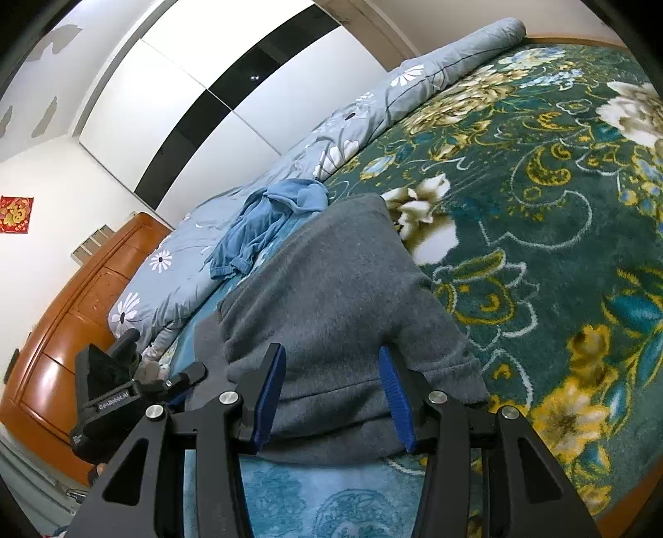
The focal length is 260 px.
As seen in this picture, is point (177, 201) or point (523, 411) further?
point (177, 201)

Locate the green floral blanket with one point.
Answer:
(560, 207)

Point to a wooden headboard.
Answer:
[71,331]

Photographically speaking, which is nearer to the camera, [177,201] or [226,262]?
[226,262]

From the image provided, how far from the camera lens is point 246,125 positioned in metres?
1.498

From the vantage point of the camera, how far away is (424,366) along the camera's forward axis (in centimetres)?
11.3

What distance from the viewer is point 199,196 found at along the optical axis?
1743 mm

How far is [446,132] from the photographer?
11.52 inches

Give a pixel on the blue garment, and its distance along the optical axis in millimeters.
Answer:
(265, 224), 591 millimeters

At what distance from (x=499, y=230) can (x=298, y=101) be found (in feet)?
6.021

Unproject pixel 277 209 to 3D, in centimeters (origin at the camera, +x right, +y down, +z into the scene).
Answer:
(-12.8, -17.9, 57.8)

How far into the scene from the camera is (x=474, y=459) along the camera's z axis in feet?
0.303

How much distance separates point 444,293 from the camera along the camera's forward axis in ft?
0.530

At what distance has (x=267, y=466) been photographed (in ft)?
0.583

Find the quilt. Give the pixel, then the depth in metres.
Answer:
[373,108], 0.478 metres

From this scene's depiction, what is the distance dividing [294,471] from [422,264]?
19.4cm

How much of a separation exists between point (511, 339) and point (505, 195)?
0.122m

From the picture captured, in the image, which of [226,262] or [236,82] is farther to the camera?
[236,82]

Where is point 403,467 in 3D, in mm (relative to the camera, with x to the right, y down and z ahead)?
(41, 104, 113)

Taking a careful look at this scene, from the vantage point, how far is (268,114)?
4.838ft

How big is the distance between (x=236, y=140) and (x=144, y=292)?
4.238ft
